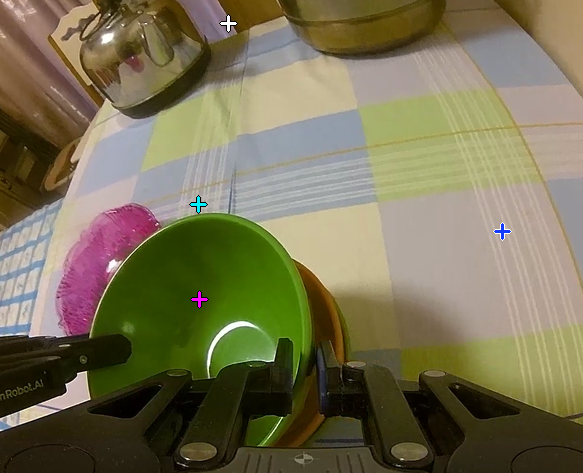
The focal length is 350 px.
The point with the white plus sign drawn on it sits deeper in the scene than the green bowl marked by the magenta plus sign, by 0.437 meters.
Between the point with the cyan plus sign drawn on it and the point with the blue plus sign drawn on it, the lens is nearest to the point with the blue plus sign drawn on it.
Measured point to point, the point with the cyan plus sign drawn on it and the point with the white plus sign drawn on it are 0.455 meters apart.
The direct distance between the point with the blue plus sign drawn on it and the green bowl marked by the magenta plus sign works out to 0.259 meters.
